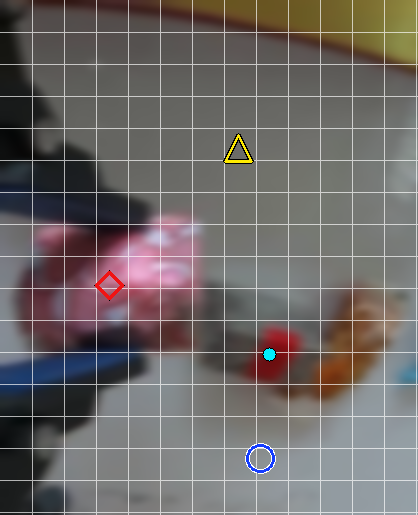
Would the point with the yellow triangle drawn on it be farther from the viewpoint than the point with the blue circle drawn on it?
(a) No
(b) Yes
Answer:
(a) No
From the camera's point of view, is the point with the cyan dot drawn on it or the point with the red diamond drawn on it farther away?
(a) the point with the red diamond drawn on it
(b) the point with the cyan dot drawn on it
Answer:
(b) the point with the cyan dot drawn on it
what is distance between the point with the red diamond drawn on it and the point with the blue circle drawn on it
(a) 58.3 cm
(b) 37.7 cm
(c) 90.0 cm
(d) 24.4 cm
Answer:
(d) 24.4 cm
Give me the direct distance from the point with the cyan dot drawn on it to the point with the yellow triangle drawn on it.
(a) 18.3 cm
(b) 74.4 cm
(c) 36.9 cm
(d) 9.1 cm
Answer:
(d) 9.1 cm
